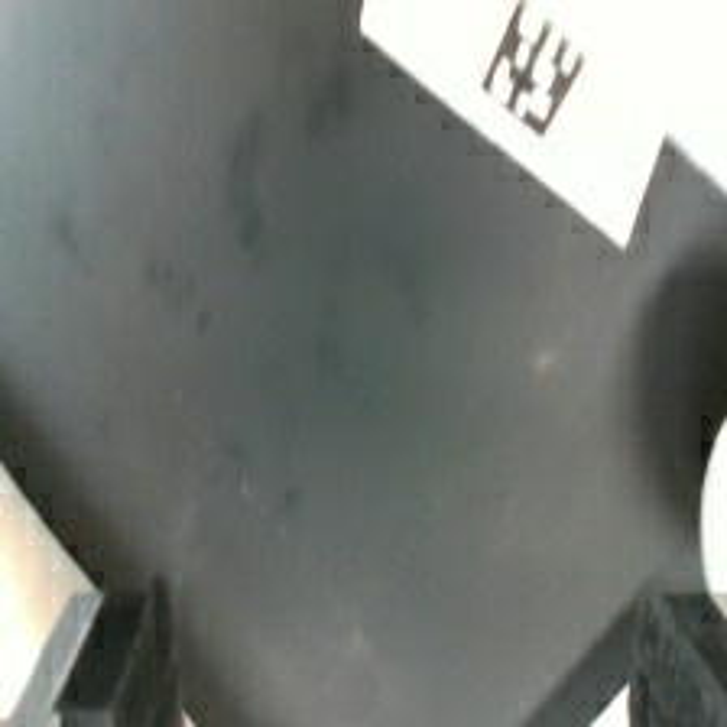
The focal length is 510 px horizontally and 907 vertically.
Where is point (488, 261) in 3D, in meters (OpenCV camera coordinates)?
(0.038, -0.017, 0.164)

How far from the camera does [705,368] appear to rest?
0.574ft

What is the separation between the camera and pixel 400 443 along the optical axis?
17.6 centimetres

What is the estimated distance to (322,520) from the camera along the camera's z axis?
7.16 inches

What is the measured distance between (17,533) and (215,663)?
0.07 meters

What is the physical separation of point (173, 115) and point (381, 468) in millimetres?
91

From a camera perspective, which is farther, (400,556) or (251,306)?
(400,556)

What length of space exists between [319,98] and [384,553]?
92 millimetres

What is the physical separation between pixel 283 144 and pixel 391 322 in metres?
0.05

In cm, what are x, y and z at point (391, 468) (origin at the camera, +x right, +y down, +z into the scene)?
(0.8, 2.2, 17.8)

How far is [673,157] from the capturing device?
0.16 meters

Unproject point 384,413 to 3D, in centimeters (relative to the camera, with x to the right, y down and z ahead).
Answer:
(0.5, 1.1, 17.4)

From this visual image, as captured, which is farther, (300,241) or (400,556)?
(400,556)

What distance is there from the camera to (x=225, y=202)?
0.513ft

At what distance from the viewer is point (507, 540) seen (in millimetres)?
187

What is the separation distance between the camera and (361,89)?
15.1cm

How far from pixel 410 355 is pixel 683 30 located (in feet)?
0.32

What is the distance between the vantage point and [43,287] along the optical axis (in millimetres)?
160

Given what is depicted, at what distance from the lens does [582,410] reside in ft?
0.58

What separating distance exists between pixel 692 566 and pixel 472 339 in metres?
0.10
